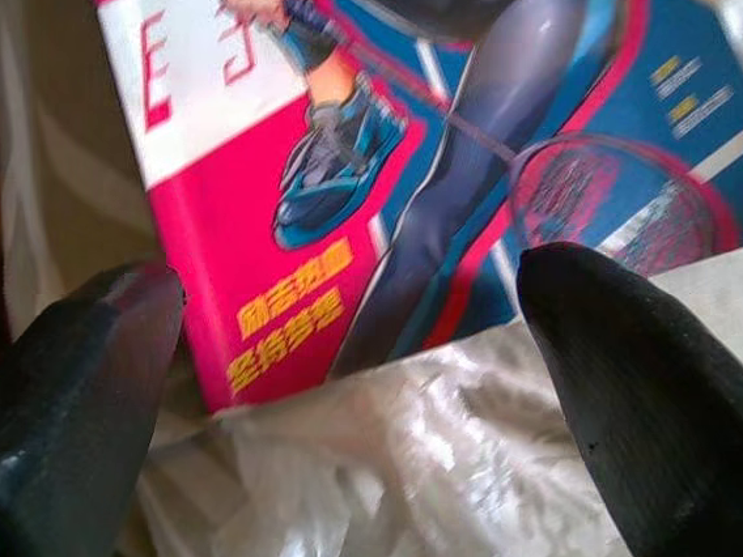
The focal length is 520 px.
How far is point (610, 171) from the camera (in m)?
0.112
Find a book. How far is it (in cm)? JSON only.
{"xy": [361, 132], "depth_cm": 11.4}
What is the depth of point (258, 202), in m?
0.112
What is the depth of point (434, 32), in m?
0.116
